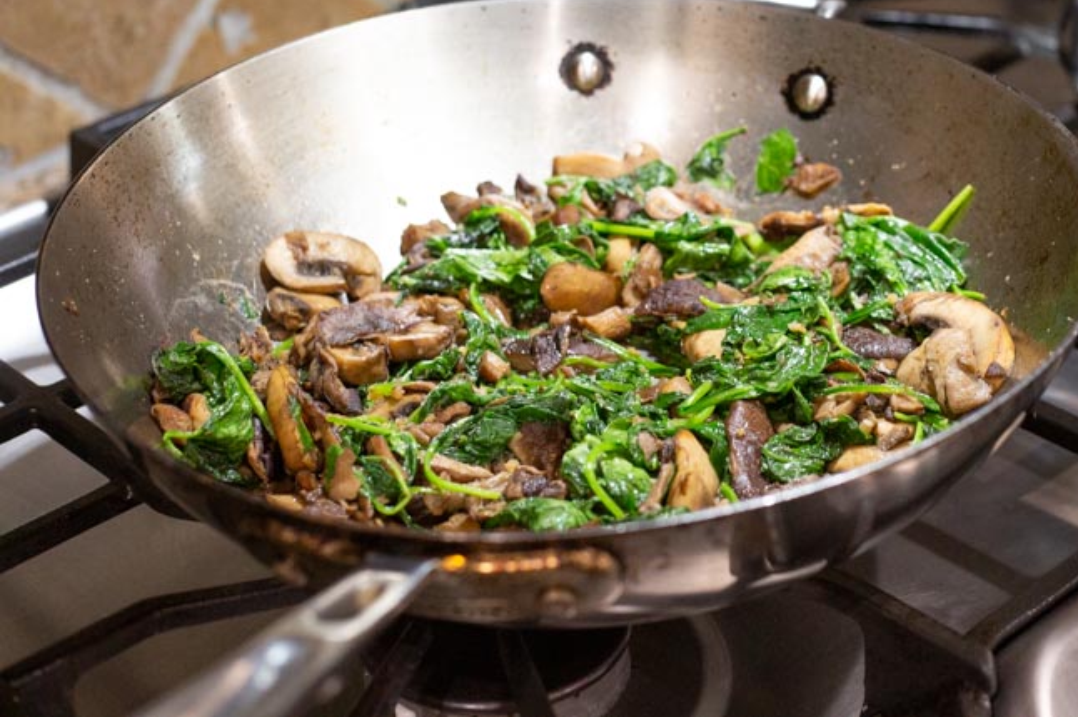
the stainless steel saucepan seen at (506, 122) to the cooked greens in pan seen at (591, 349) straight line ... 12 cm
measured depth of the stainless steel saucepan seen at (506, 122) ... 92 cm
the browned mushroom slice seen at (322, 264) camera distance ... 86 cm
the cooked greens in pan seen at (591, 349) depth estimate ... 83 cm
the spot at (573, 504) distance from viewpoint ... 74 cm
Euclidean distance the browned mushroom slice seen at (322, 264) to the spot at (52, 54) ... 21 cm
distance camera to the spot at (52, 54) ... 101 cm
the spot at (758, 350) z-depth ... 80 cm
